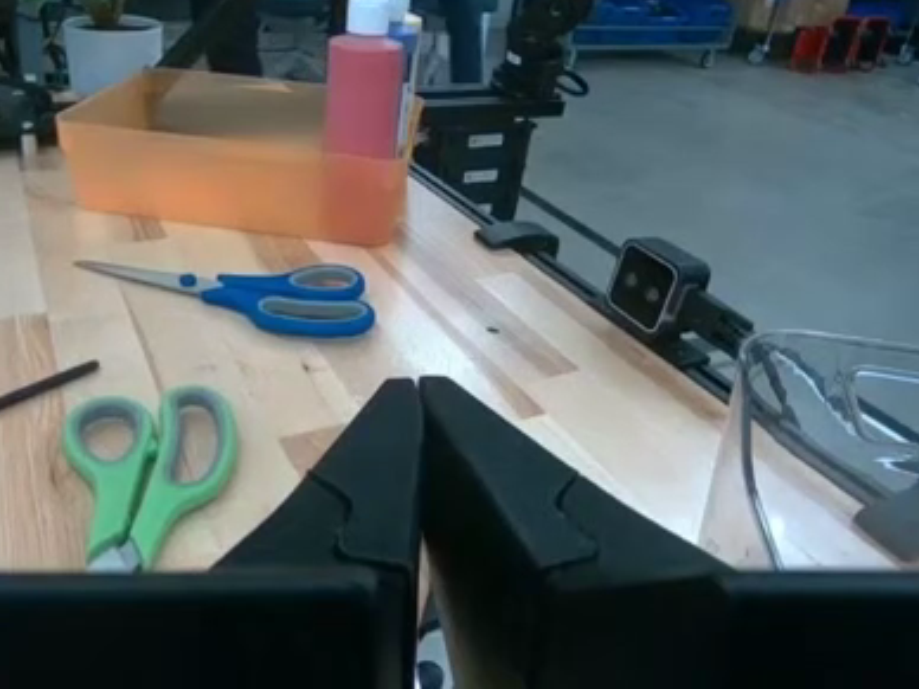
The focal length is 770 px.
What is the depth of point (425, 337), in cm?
44.8
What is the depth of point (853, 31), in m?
4.759
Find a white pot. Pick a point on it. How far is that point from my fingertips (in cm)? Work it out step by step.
Where the fingertips would meet: pixel (426, 405), depth ≈ 11.0 cm
White pot: pixel (110, 53), depth ≈ 74.0 cm
Forward = object depth - fingertip depth = 74.0 - 11.0 = 63.0 cm
Right of the fingertips ≈ -24.7 cm
Down from the fingertips ≈ -23.0 cm
Distance = √(forward² + right² + down²) = √(63.0² + (-24.7)² + (-23.0)²) = 71.5 cm
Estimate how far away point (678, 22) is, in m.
4.713
